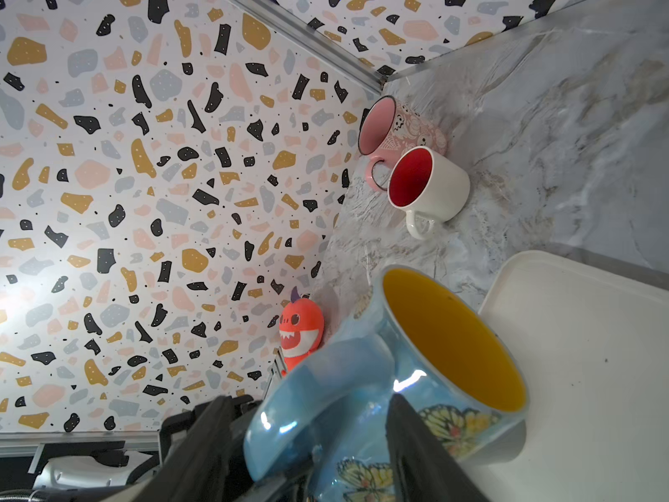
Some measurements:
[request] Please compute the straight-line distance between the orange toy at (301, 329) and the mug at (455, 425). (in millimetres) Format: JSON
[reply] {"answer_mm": 500}
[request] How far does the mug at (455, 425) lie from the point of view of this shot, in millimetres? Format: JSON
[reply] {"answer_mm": 118}
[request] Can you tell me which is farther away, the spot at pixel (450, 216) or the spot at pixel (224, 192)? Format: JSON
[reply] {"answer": "spot at pixel (224, 192)"}
